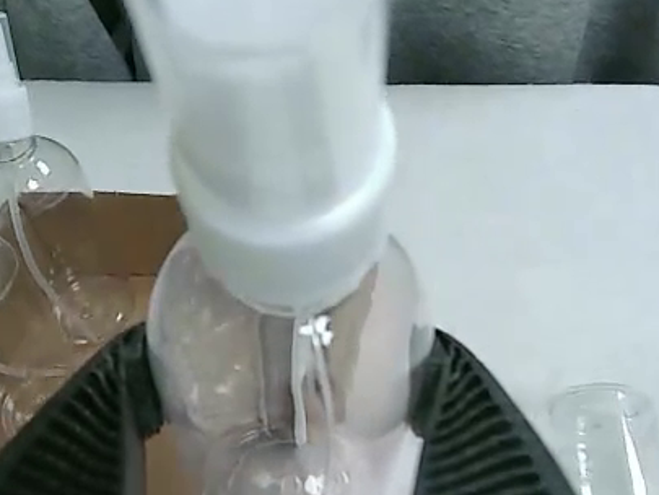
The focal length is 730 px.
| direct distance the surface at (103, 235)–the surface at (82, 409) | 24.1 centimeters |
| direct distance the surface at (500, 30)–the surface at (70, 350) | 31.7 centimeters |
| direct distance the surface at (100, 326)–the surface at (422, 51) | 27.3 centimeters |
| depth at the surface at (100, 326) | 33.3 centimeters |
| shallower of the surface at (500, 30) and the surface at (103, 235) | the surface at (103, 235) |
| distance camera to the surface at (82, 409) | 10.5 centimeters |
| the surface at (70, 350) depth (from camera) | 32.5 centimeters |
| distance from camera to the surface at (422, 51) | 47.7 centimeters |
